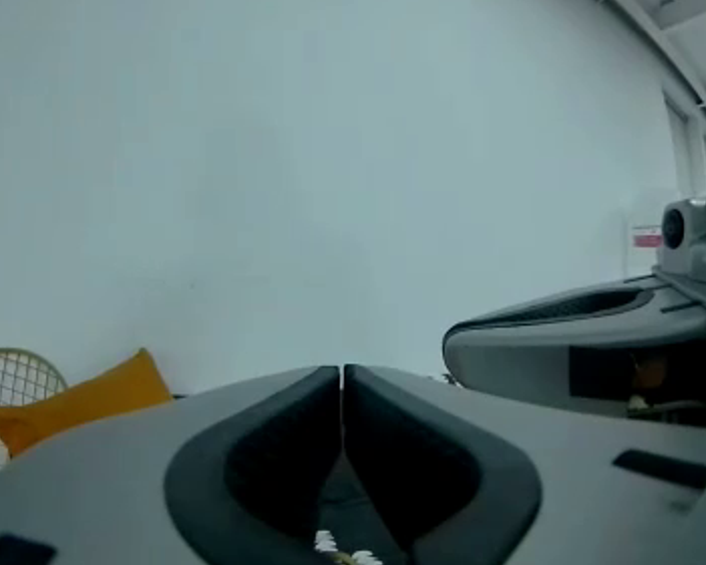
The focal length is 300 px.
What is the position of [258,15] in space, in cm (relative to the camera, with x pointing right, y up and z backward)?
(-28.5, 78.7, -66.5)

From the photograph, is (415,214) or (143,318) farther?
(415,214)

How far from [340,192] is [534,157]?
34.23 inches

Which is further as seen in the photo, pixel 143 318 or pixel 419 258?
pixel 419 258

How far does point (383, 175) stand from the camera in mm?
875

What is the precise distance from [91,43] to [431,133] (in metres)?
1.091

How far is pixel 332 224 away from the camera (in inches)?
33.13

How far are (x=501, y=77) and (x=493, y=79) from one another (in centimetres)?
5.5

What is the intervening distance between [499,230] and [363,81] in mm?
718

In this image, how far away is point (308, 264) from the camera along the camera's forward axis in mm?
832

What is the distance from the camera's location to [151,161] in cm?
64.9

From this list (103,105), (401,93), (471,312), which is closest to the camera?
(103,105)

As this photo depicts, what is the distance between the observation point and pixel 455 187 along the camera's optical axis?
3.183 feet

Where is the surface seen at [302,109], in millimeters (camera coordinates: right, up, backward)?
(-144, 488, -764)

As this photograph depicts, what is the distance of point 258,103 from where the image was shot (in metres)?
0.719

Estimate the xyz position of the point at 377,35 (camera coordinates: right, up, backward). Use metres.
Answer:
(0.087, 0.812, -0.799)

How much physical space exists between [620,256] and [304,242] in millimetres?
1720

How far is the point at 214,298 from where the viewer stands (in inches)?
29.78

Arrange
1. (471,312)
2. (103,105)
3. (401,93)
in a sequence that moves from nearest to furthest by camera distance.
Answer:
1. (103,105)
2. (401,93)
3. (471,312)

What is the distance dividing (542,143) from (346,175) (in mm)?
923

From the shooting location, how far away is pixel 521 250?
1.108 meters

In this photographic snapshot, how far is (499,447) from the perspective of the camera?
0.063 metres

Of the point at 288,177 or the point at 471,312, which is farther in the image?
the point at 471,312
